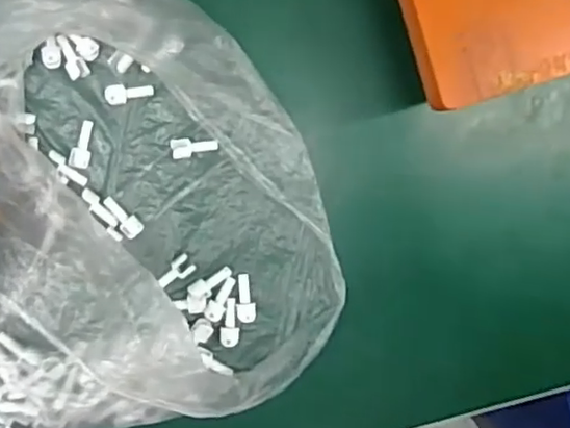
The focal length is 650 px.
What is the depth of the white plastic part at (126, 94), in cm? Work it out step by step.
Edge pixels: (103, 96), (154, 90)
Real size ≈ 2.5 cm
Apparent size = √((154 − 103)² + (96 − 90)²) = 51 px
Distance = focal length × real size / apparent size = 650 × 2.5 / 51 = 31.9 cm
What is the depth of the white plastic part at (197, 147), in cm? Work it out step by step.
Edge pixels: (170, 149), (218, 147)
Real size ≈ 2.4 cm
Apparent size = √((218 − 170)² + (149 − 147)²) = 48 px
Distance = focal length × real size / apparent size = 650 × 2.4 / 48 = 32.5 cm
